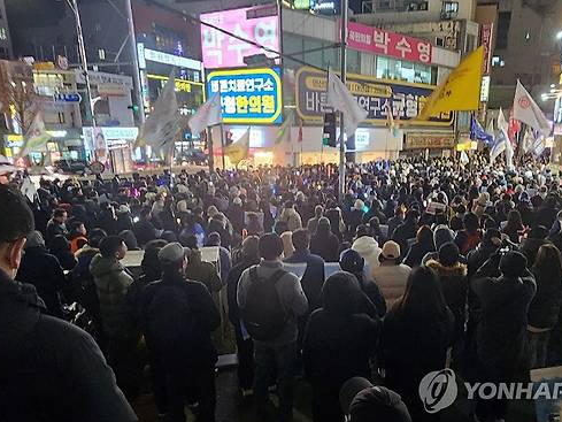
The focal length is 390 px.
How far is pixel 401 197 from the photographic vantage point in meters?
11.9

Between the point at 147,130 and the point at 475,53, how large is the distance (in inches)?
363

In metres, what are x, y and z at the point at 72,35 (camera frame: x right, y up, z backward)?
(-30.65, 25.90, -57.23)

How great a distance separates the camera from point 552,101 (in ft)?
175

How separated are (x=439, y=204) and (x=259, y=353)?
20.7 ft

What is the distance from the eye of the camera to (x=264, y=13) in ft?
86.0

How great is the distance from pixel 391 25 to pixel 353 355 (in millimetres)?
48595

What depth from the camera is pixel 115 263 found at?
444 centimetres

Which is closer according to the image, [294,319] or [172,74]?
[294,319]

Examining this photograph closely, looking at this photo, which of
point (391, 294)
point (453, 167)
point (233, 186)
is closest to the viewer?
point (391, 294)

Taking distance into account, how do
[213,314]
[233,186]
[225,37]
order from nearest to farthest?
[213,314], [233,186], [225,37]

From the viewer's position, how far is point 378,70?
1354 inches

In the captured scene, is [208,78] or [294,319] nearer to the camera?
[294,319]

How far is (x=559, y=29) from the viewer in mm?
51331

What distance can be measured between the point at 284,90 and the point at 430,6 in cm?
3122

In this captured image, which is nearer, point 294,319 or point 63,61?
point 294,319

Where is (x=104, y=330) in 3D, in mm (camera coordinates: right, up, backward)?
(-2076, -1401, -4570)

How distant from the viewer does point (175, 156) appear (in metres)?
45.4

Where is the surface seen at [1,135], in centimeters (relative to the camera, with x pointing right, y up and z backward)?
(-2798, 760, -3885)

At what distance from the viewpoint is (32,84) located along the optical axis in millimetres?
42066

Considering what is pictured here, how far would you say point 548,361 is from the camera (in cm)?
517

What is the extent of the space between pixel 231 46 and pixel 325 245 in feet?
83.5

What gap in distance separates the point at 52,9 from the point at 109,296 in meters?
68.7
